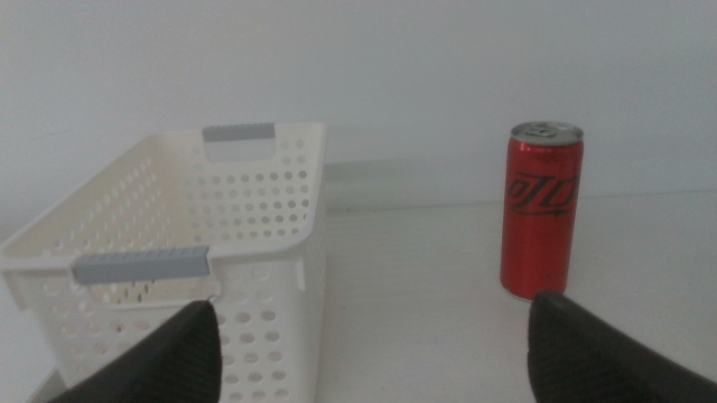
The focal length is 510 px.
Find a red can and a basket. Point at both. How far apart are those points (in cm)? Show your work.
Red can: pixel (542, 211), depth ≈ 39.4 cm
Basket: pixel (269, 207), depth ≈ 53.9 cm
Difference in the image plane ≈ 23.9 cm
Depth difference = 53.9 - 39.4 = 14.5 cm
Total distance = √(difference in the image plane² + depth difference²) = √(23.9² + 14.5²) = 28.0 cm
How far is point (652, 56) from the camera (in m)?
0.57
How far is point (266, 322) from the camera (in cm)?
30.9
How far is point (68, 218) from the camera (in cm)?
34.7
